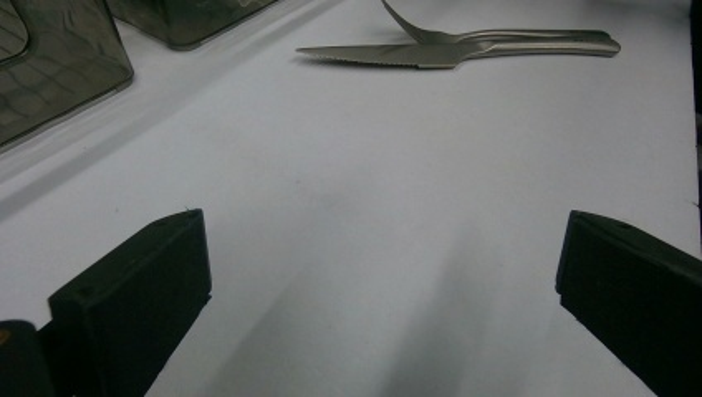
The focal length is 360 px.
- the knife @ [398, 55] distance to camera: 21 cm
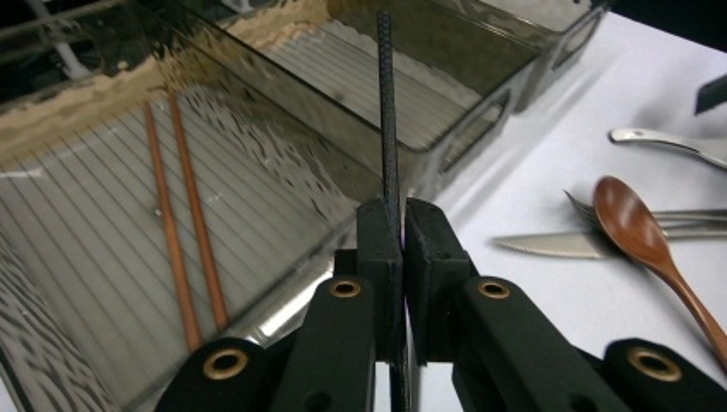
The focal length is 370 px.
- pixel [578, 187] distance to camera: 29 cm
